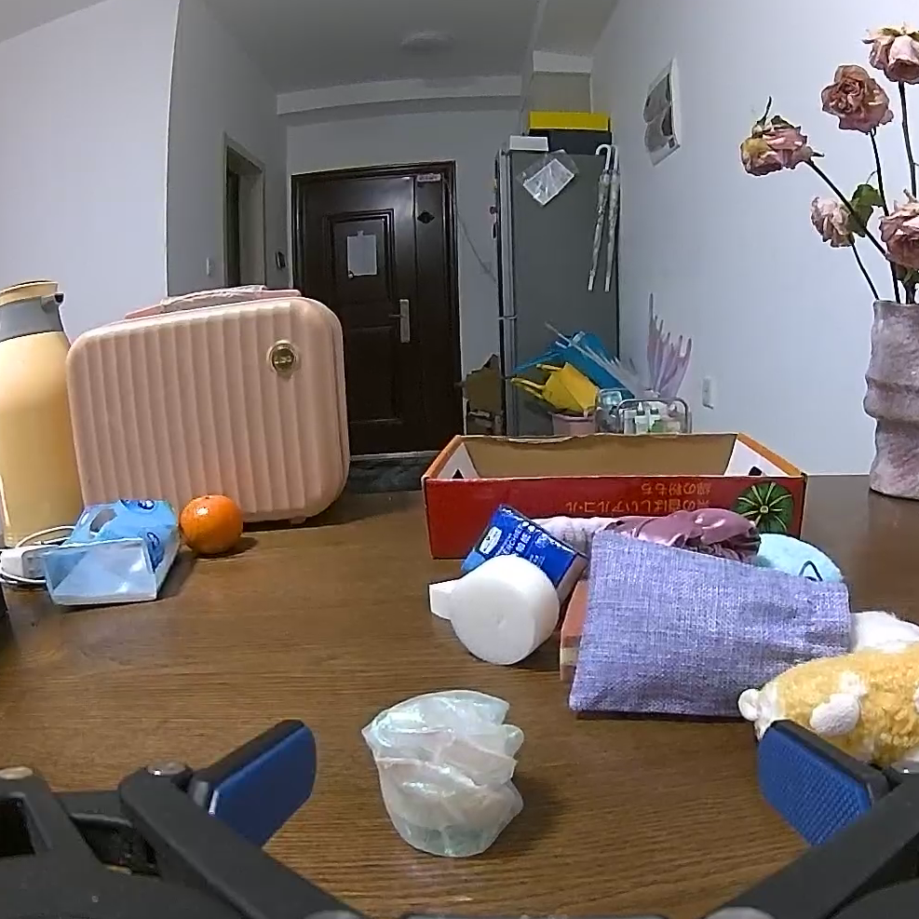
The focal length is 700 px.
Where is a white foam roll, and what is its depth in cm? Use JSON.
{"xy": [506, 607], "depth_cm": 40.3}
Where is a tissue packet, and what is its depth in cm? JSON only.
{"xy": [111, 554], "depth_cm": 49.8}
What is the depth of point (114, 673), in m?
0.40
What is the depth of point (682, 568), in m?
0.36
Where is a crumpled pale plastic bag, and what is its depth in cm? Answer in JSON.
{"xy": [448, 775], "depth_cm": 25.0}
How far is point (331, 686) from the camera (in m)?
0.40
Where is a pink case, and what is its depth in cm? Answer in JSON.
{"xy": [209, 405], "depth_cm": 65.0}
